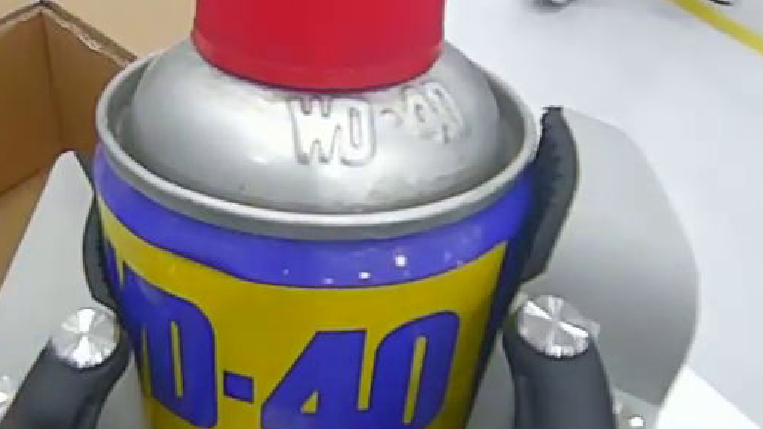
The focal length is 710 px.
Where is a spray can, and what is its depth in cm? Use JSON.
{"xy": [310, 186], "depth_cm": 8.5}
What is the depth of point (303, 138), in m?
0.09
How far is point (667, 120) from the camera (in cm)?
176.3
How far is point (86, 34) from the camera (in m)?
0.47
